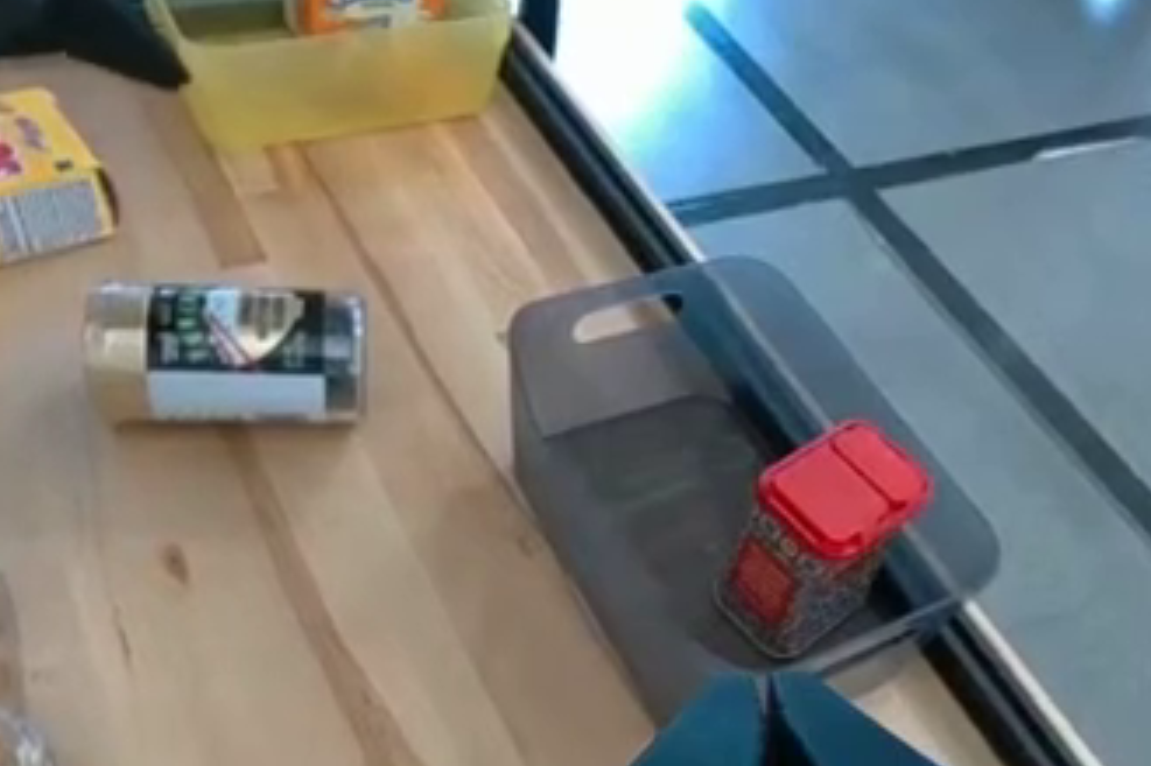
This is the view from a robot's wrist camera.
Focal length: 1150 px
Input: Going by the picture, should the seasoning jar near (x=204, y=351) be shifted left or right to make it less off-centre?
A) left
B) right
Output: B) right
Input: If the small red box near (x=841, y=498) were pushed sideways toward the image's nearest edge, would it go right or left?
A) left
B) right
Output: B) right
